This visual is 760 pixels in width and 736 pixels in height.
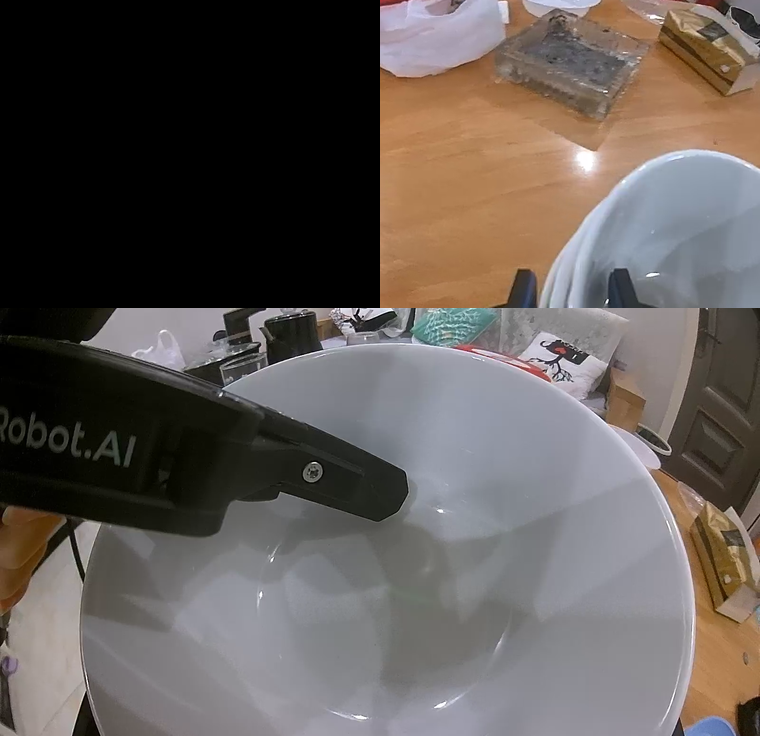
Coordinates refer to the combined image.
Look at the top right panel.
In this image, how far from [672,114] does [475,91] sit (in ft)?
0.80

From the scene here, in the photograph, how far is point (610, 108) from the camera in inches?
14.90

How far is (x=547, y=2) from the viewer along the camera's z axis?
571mm

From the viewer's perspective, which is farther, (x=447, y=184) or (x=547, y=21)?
(x=547, y=21)

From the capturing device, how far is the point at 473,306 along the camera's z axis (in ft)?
0.76

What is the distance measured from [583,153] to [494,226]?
0.12m

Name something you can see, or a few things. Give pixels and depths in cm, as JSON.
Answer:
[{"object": "wooden table", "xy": [408, 204], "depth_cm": 27.7}]

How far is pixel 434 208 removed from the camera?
0.28 m

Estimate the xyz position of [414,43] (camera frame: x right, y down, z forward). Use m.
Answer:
(-0.171, -0.125, 0.335)

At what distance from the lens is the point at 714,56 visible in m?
0.46

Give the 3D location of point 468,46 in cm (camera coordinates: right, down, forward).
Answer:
(-11.4, -12.3, 36.0)

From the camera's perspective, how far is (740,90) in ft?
1.60

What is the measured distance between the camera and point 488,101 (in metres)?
0.38

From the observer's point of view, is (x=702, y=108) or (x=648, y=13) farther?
(x=648, y=13)

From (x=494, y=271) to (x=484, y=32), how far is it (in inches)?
10.26

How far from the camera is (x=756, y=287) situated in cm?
14.3

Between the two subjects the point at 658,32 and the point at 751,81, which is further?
the point at 658,32

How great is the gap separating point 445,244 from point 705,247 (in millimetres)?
202
